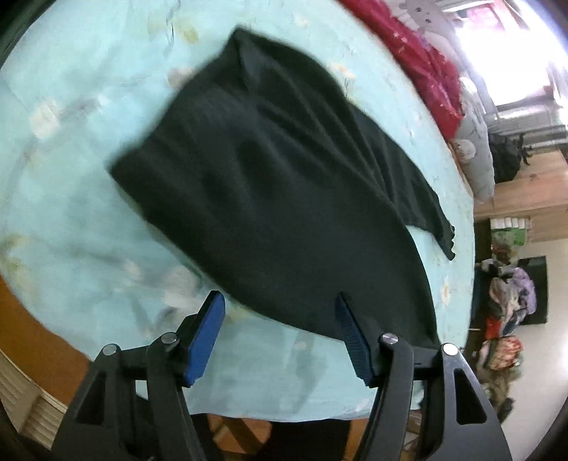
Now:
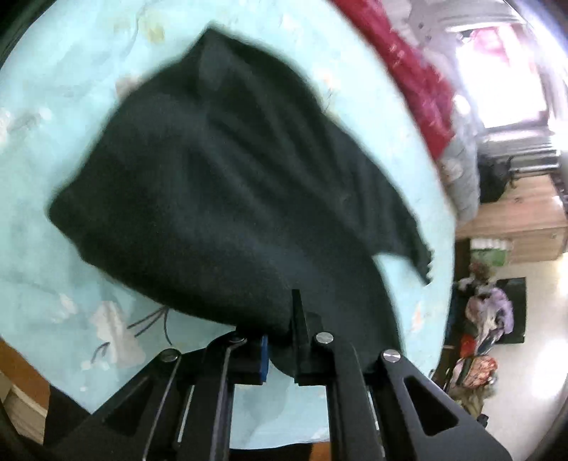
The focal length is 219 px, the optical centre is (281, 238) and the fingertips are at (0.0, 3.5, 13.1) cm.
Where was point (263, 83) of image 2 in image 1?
[292, 75]
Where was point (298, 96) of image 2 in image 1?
[323, 85]
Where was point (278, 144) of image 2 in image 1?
[314, 128]
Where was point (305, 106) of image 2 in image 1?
[330, 94]
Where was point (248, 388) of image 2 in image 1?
[303, 349]
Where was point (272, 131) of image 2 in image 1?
[309, 116]
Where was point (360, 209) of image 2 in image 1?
[387, 184]
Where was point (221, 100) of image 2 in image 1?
[262, 90]
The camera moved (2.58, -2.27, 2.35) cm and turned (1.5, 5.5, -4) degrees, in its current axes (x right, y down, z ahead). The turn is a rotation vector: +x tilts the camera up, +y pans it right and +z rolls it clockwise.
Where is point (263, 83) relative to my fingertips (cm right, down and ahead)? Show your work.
Match in image 1: (292, 75)
Lens distortion: too large to triangulate
Depth ≈ 17.7 cm
Right of the camera ≈ -1.8 cm
Down from the camera ≈ -15.4 cm
From the fingertips = (right, down, depth) - fingertips = (-1.8, -15.4, 17.7) - (0.0, 3.5, 13.1) = (-1.8, -18.9, 4.6) cm
Would closing now pinch that exact spot? no
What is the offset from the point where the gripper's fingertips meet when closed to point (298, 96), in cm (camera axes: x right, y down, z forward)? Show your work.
Match in image 1: (323, 85)
Lens distortion: too large to triangulate
Depth ≈ 19.5 cm
Right of the camera ≈ 1.8 cm
Down from the camera ≈ -15.1 cm
From the fingertips = (right, down, depth) - fingertips = (1.8, -15.1, 19.5) - (0.0, 3.5, 13.1) = (1.8, -18.6, 6.4) cm
Would closing now pinch that exact spot? no
